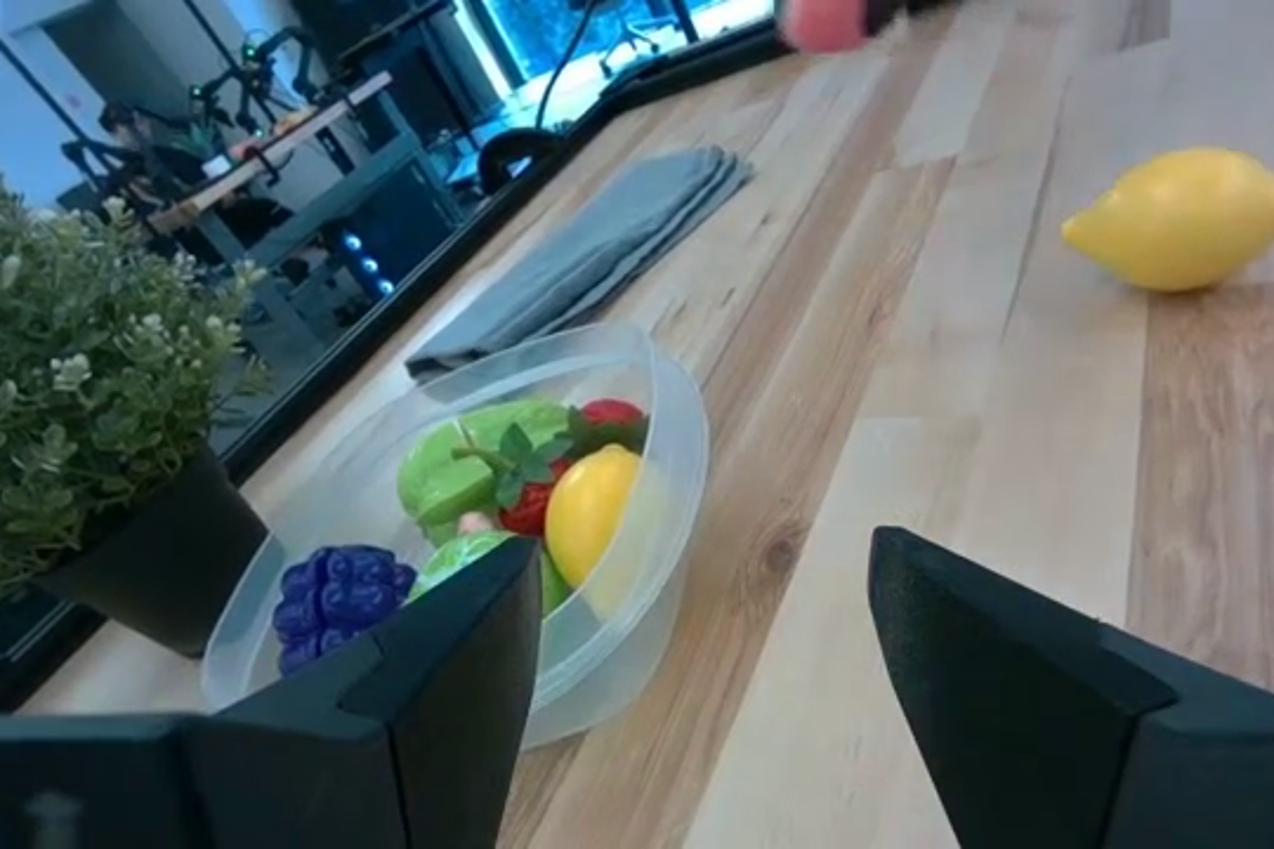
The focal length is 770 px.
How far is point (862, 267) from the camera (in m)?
0.358
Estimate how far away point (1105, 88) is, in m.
0.382
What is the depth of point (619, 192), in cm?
56.8
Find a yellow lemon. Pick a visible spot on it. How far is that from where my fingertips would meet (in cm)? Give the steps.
Where the fingertips would meet: at (701, 565), depth: about 11.0 cm
Yellow lemon: at (1197, 211), depth: about 23.4 cm
Ahead = object depth - fingertip depth = 23.4 - 11.0 = 12.4 cm
Right of the fingertips: about 16.5 cm
Down from the fingertips: about -8.7 cm
Distance = sqrt(ahead^2 + right^2 + down^2) = sqrt(12.4^2 + 16.5^2 + (-8.7)^2) = 22.4 cm
